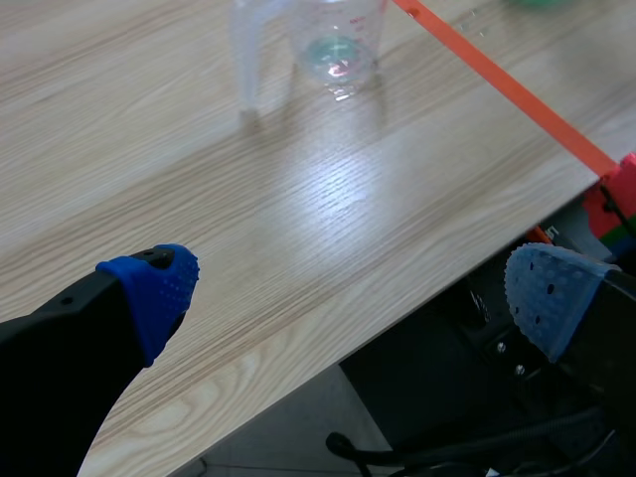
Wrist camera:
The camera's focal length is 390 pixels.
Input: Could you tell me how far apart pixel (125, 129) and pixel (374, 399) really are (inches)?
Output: 15.1
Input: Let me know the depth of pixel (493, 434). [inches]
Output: 15.7
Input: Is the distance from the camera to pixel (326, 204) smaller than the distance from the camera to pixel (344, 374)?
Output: Yes
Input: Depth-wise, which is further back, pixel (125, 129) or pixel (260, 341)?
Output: pixel (125, 129)
